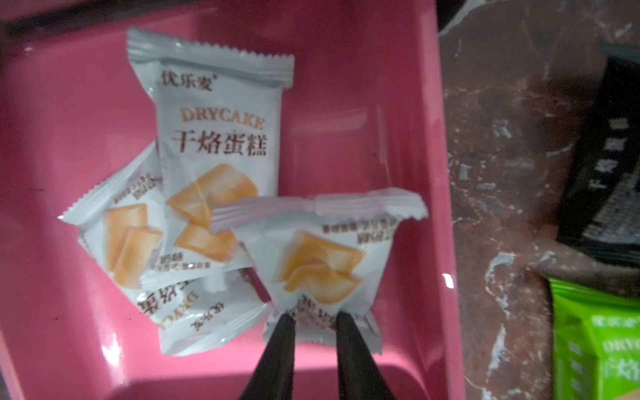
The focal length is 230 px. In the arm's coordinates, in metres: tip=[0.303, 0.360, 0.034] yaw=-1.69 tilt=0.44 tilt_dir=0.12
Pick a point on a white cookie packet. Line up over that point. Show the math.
White cookie packet: at (336, 282)
Going straight down, the gripper lands at: (319, 303)
Offset right in the image ≈ 0.009 m
Offset up in the image ≈ 0.023 m
Image right, in the arm's axes = (cos(yaw), sin(yaw)) = (cos(-1.69), sin(-1.69)) = (-0.119, -0.993)
Image up, in the arm's axes = (-sin(yaw), cos(yaw)) = (0.993, -0.119)
Move = offset right × image right + offset up × image up = 0.009 × (-0.119, -0.993) + 0.023 × (0.993, -0.119) = (0.022, -0.012) m
Goal = tip + move = (0.303, 0.360) + (0.022, -0.012) = (0.325, 0.348) m
Length of the move = √(0.022² + (-0.012)²) = 0.025 m
Lined up already (within 0.02 m)? 0.025 ≥ 0.02, so no
